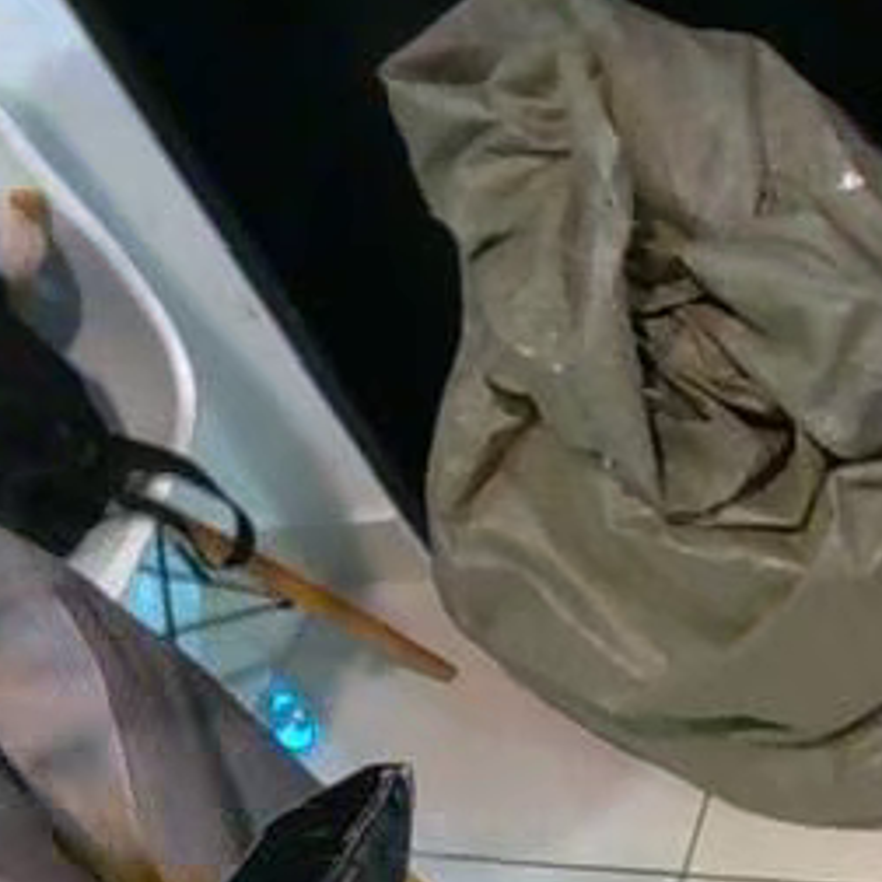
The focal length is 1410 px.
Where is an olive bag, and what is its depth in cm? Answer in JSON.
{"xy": [754, 428], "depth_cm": 93.6}
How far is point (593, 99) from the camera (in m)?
0.916
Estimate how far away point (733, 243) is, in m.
0.905
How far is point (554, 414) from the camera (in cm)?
96.7
